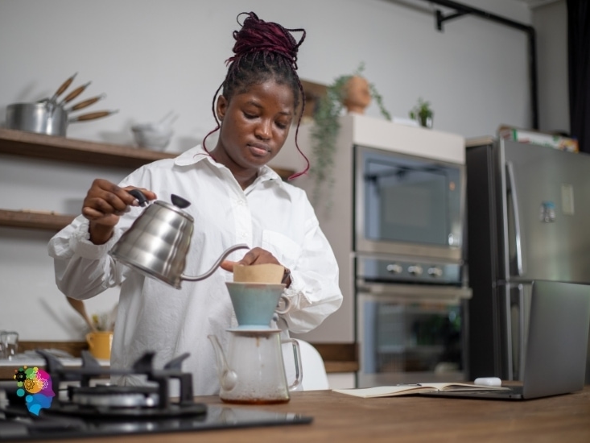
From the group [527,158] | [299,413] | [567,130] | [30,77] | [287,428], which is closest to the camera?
[287,428]

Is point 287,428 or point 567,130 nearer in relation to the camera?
point 287,428

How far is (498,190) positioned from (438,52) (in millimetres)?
1124

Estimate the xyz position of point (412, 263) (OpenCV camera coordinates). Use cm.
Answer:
(51, 18, 346)

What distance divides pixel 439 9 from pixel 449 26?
13cm

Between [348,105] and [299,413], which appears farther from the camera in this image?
[348,105]

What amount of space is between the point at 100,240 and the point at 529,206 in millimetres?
2732

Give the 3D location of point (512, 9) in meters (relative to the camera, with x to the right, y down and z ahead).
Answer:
(1.35, -1.31, 4.91)

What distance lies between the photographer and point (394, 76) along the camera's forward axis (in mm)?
4265

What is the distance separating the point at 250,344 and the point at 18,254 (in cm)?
208

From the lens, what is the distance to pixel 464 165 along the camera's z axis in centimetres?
376

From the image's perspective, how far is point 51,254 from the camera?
1.47 metres

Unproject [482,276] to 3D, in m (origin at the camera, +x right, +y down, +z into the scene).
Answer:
(0.89, 0.26, 3.76)

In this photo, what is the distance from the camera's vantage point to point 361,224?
3.32 meters

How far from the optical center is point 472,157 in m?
3.87

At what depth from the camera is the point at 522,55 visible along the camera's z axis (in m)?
4.95

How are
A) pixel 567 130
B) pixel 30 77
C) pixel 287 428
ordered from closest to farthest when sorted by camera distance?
1. pixel 287 428
2. pixel 30 77
3. pixel 567 130

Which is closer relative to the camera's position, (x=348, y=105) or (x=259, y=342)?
(x=259, y=342)

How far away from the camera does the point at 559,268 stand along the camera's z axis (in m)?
3.79

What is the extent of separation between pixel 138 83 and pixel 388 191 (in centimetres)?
116

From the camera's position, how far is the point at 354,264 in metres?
3.28

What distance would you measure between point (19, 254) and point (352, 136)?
4.66ft

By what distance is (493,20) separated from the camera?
184 inches
